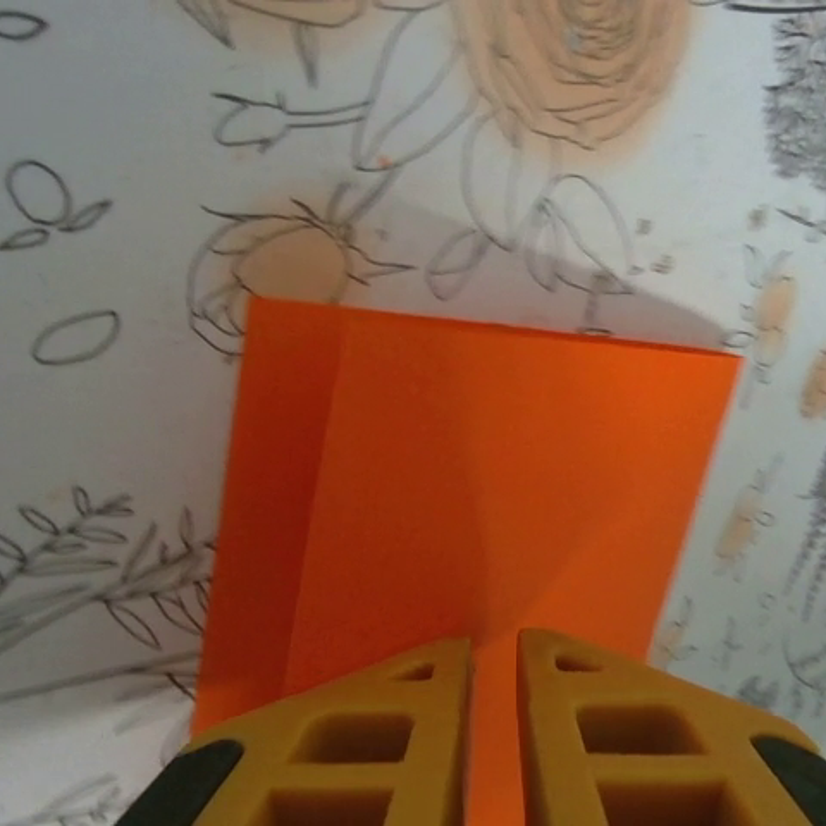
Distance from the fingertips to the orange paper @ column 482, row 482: 0.025 m.
